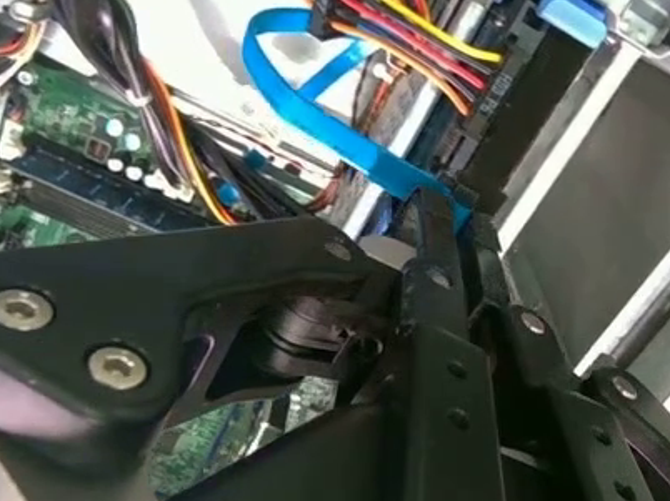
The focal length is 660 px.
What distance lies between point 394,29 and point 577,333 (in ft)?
0.450

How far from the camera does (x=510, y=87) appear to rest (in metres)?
0.160

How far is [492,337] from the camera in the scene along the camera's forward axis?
122mm

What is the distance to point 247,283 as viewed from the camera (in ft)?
0.321

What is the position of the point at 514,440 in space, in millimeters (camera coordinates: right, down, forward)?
(29, 31, 103)

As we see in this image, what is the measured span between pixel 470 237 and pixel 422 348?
62 millimetres

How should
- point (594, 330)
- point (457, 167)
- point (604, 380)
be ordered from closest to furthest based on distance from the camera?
point (604, 380), point (457, 167), point (594, 330)

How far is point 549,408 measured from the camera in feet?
0.316

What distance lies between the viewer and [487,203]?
0.186m

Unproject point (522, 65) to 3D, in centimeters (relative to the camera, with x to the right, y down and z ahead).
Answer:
(4.6, -4.5, 15.8)

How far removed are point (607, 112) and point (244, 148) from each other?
16.6 centimetres

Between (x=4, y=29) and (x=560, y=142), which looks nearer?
(x=560, y=142)

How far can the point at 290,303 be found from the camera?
4.31 inches

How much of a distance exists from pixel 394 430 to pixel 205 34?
27.7 centimetres

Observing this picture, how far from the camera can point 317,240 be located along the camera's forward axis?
0.116 metres

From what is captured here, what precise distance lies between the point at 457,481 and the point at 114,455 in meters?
0.038

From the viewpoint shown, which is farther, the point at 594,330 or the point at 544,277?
the point at 544,277

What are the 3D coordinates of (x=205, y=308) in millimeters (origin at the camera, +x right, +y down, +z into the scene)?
(-18, 8, 93)

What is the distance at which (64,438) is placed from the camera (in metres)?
0.073

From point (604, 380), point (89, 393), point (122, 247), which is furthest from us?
point (604, 380)

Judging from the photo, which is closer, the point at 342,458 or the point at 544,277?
the point at 342,458

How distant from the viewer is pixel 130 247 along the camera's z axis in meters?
0.094

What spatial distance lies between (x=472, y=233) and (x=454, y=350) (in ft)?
0.195
